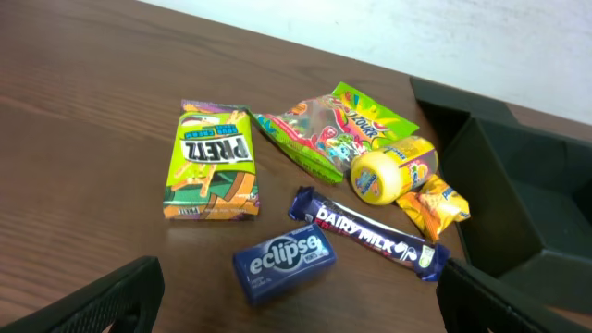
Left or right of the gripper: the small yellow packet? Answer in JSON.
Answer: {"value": "right"}
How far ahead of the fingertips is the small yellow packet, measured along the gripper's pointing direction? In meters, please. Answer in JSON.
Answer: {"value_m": 0.176}
